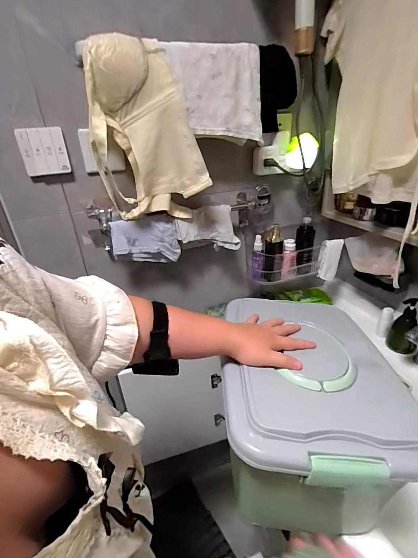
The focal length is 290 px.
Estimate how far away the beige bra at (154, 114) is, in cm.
58.2
